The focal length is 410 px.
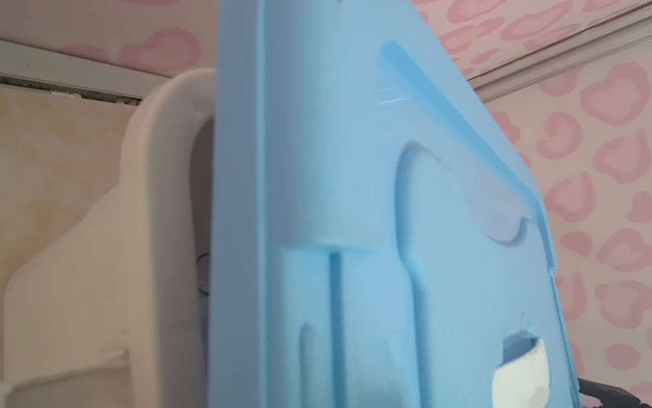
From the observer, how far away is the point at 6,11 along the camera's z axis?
0.235 metres

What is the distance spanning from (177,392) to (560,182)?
59.1 cm

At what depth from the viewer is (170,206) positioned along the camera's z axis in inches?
3.78

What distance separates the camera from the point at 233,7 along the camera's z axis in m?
0.080

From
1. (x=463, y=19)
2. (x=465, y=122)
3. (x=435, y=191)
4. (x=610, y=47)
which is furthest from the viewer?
(x=610, y=47)

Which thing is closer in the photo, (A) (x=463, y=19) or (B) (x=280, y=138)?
(B) (x=280, y=138)

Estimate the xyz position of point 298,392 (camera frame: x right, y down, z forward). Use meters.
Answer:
(-0.004, 0.028, 0.064)

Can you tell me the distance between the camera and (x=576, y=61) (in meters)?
0.516

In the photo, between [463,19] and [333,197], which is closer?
[333,197]

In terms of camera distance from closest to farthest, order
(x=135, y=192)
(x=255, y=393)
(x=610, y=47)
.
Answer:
(x=255, y=393)
(x=135, y=192)
(x=610, y=47)

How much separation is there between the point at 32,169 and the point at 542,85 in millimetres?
580

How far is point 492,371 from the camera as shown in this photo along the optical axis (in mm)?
154

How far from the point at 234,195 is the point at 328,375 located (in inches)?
1.30

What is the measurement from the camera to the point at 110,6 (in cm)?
25.4

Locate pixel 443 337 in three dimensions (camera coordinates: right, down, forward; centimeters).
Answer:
(3.5, 3.7, 12.1)

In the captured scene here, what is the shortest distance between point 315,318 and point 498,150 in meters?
0.165

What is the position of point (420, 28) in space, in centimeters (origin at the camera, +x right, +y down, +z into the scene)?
(2.8, -4.9, 12.2)

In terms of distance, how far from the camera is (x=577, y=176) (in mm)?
544

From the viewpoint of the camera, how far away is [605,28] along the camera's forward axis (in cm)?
48.6

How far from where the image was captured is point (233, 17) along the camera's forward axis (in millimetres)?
79

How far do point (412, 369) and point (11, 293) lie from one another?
19.6 centimetres

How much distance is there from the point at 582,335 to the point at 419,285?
0.568 metres

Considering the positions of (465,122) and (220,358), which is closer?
(220,358)
